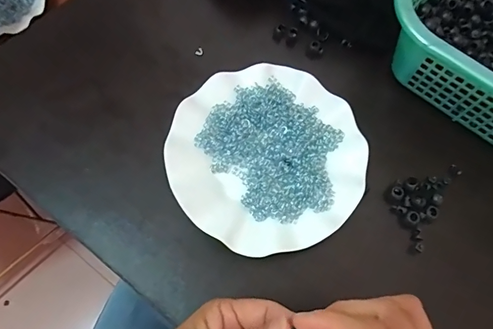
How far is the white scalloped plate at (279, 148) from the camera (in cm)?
35.6
